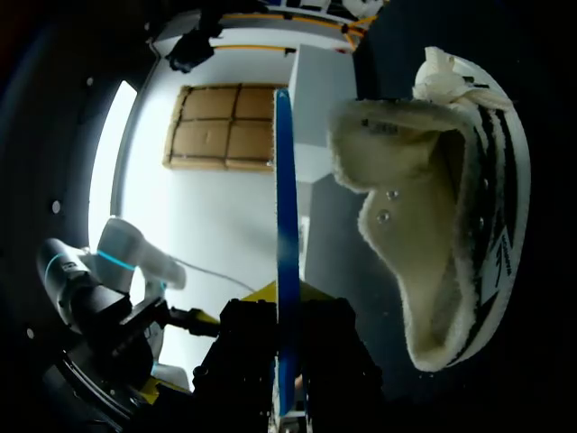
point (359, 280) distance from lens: 0.31 meters
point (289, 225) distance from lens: 0.08 meters
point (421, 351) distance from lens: 0.10 meters
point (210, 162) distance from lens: 1.38 meters
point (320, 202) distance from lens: 0.60 meters
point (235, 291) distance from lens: 1.50 meters
